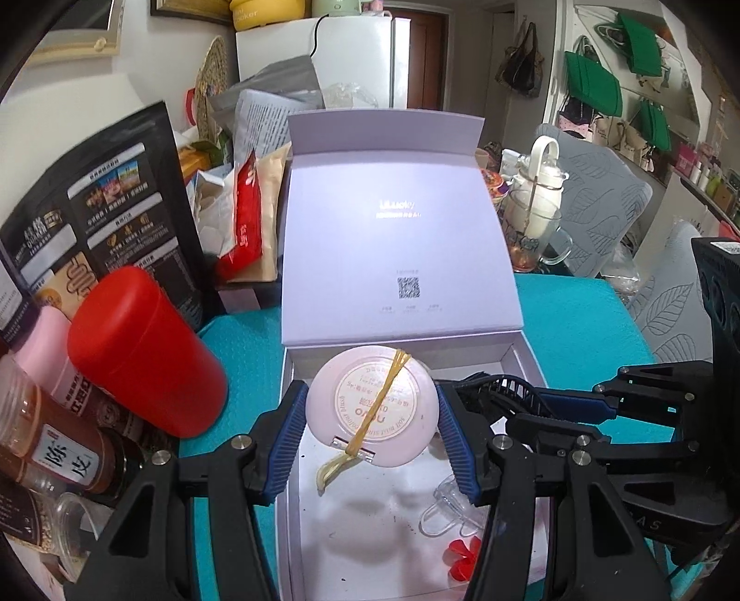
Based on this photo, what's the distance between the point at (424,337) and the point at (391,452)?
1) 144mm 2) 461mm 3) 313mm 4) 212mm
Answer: 1
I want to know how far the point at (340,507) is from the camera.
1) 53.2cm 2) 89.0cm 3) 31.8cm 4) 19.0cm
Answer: 4
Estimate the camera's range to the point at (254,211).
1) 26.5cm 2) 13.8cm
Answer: 1
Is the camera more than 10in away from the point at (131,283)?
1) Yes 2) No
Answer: 2
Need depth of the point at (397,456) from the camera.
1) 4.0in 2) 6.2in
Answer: 1
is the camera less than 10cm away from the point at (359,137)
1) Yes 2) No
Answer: 2
